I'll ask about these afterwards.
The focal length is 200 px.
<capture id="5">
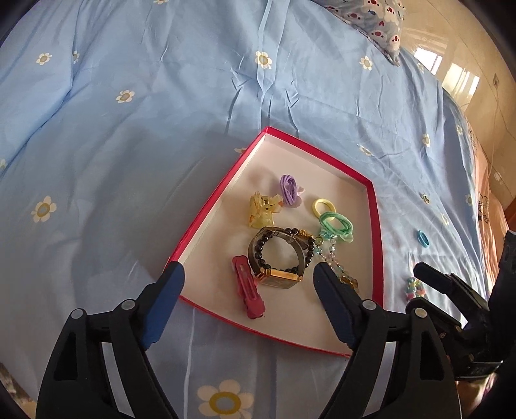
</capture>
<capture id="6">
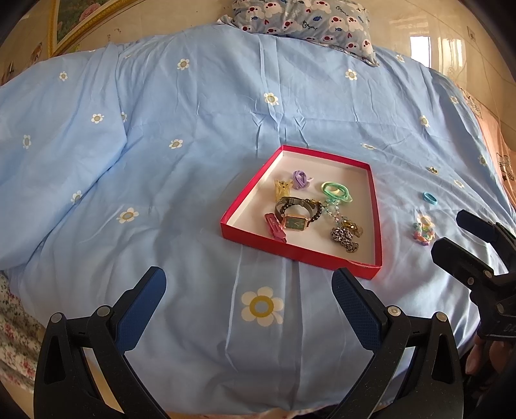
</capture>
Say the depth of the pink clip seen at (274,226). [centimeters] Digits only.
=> 27.0
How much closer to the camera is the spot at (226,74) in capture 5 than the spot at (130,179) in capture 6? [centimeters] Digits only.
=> 9.8
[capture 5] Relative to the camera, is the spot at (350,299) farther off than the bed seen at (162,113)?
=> No
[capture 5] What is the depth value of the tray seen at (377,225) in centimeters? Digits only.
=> 24.0
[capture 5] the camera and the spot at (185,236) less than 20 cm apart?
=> Yes
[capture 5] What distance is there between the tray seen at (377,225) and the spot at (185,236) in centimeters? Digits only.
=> 24.8
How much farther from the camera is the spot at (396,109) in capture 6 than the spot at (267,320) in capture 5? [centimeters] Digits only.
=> 33.4
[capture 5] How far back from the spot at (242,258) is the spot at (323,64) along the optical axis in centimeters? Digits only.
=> 20.7
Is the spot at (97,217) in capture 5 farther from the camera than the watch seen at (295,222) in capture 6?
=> No
